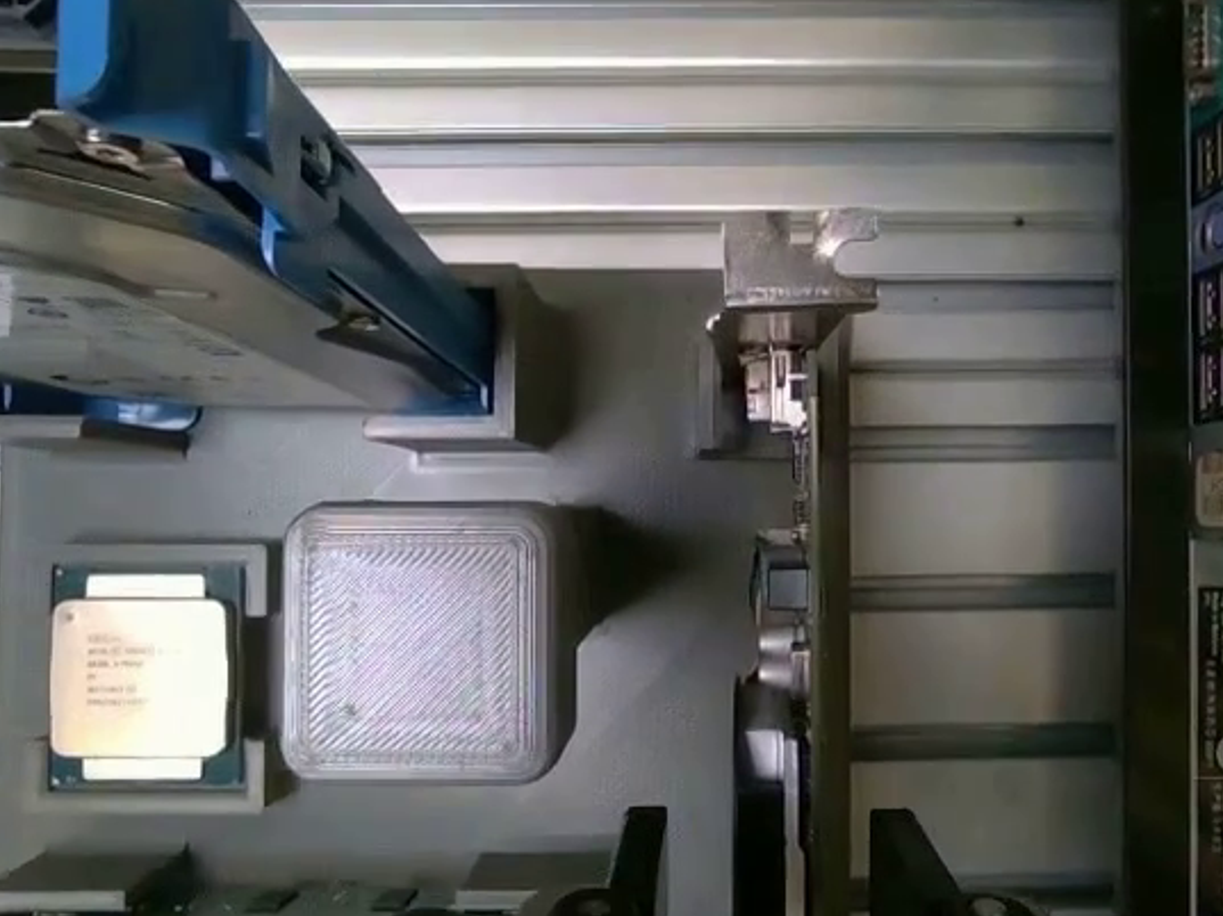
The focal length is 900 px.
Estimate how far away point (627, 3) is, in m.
0.24
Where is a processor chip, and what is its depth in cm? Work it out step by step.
Position in the image: (142, 666)
Endpoints: (51, 680), (228, 680)
Apparent size = 228 - 51 = 177 px
Real size ~ 4.2 cm
Distance from the camera = focal length * real size / apparent size = 900 * 4.2 / 177 = 21.4 cm
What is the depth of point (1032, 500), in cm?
23.6
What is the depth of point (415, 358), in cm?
16.3
